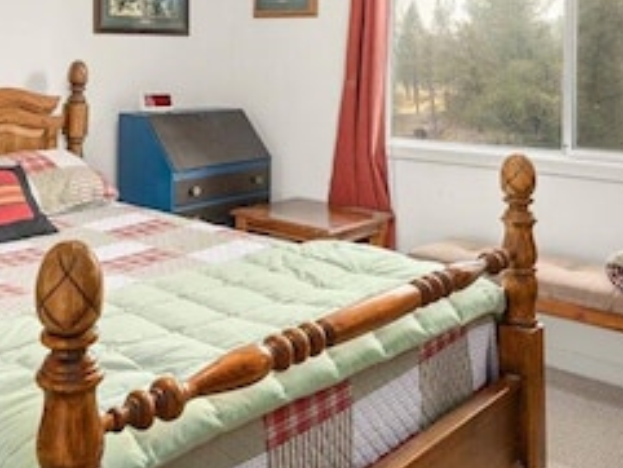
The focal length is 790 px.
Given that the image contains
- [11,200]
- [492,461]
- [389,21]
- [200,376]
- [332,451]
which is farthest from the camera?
[389,21]

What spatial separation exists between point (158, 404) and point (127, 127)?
9.56 ft

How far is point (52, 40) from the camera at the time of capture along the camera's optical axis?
12.1 ft

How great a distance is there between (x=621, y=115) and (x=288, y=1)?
1796 millimetres

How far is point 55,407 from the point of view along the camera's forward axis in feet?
3.78

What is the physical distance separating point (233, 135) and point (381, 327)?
261 centimetres

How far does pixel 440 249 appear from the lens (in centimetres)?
357

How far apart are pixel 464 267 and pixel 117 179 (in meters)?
2.37

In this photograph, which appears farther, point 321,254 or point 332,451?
point 321,254

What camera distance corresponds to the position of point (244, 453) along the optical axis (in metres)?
1.60

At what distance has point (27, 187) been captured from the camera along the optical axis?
300 cm

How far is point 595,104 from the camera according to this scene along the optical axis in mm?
3570

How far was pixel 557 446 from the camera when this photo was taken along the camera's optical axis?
10.2 ft

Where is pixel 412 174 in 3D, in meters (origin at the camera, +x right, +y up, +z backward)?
(0.48, 0.31, -4.04)

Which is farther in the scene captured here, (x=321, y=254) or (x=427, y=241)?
(x=427, y=241)

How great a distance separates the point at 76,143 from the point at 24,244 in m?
1.07

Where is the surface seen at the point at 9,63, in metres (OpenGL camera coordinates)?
(-1.43, 0.80, -3.51)

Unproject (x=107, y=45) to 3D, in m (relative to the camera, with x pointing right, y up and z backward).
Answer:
(-1.07, 0.99, -3.95)

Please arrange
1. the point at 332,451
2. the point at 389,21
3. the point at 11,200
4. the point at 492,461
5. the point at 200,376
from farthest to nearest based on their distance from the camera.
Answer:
the point at 389,21 → the point at 11,200 → the point at 492,461 → the point at 332,451 → the point at 200,376

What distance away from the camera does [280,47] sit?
14.4 ft

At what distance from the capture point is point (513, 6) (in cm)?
373

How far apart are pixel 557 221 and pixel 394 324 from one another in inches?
72.2

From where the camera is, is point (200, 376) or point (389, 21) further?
point (389, 21)
